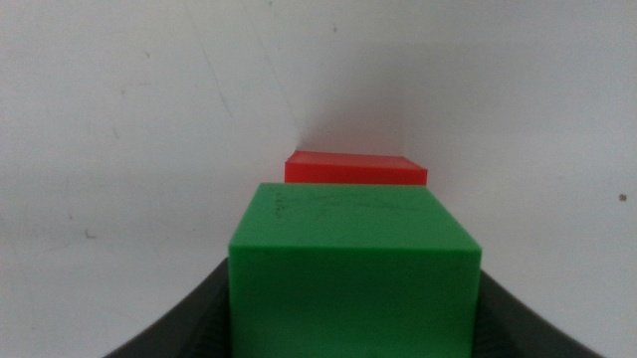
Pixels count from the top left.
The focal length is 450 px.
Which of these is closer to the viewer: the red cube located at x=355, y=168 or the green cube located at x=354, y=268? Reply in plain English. Comparing how far the red cube located at x=355, y=168 and the green cube located at x=354, y=268 are from the camera, the nearer is the green cube.
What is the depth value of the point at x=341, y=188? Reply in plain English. Measured from the camera, the point at x=341, y=188 is 14.4 cm away.
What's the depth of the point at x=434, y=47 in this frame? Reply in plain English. Relative to the camera, the point at x=434, y=47 sits at a depth of 19.6 cm.
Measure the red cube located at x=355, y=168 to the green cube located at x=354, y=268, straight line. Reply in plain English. The real-world distance between the red cube located at x=355, y=168 and the green cube located at x=354, y=268 is approximately 8.4 cm.
